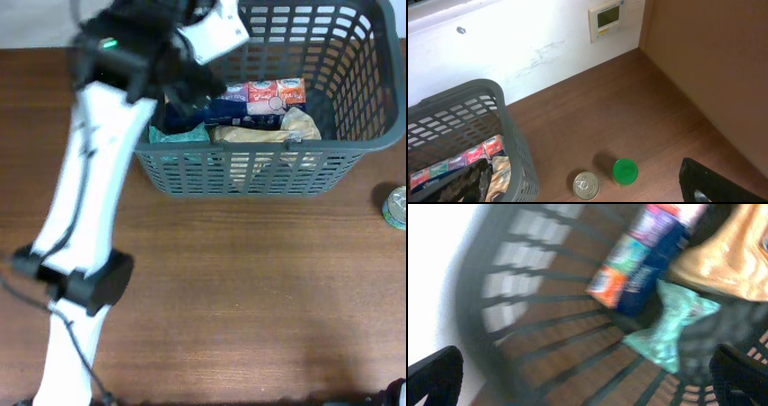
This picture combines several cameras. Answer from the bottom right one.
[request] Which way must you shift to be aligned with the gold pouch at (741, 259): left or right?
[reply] right
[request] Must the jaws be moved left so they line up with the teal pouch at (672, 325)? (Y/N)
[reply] N
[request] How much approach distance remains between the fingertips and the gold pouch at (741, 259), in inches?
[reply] 8 in
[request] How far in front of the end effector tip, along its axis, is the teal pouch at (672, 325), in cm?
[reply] 21 cm
